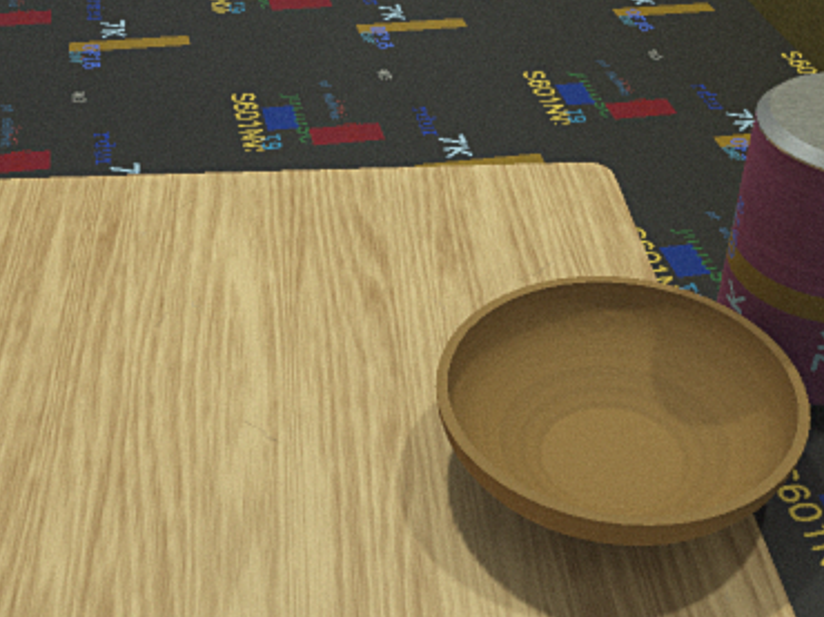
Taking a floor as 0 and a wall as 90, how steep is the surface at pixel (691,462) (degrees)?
22
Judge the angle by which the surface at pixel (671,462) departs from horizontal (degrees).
1
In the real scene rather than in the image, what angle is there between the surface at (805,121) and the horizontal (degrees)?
0
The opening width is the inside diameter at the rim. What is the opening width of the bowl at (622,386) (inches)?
5
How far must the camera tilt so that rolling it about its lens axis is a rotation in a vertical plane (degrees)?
38
